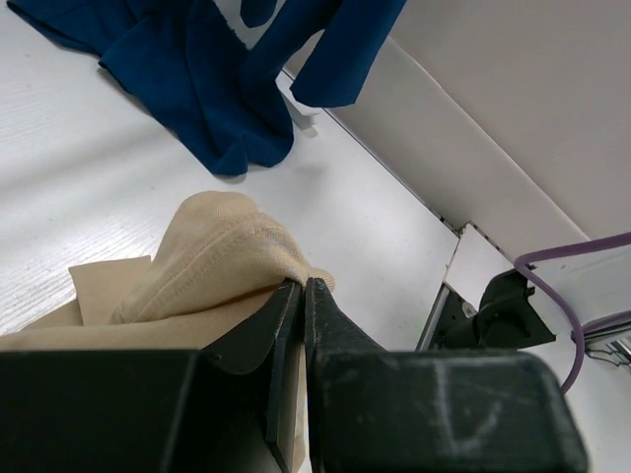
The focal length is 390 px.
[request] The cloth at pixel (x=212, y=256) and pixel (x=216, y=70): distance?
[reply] Approximately 18.6 inches.
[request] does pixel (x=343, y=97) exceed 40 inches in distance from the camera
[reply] No.
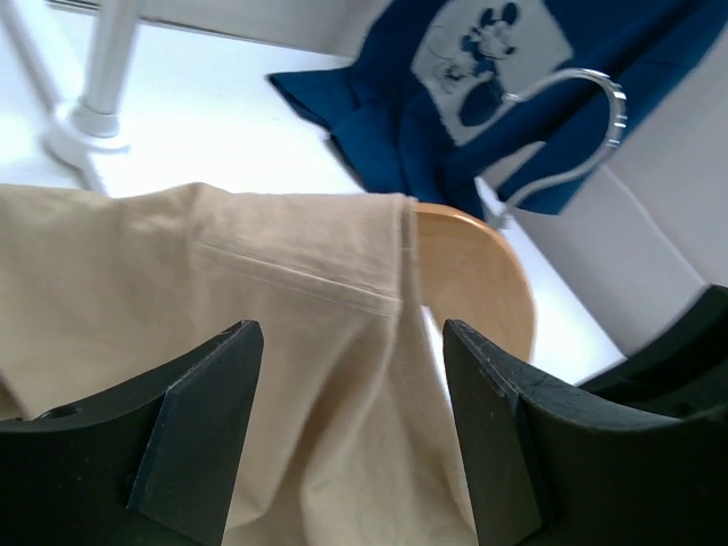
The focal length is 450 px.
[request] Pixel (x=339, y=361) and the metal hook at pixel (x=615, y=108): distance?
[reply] Approximately 18.3 inches.
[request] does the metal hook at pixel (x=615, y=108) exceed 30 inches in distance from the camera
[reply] No.
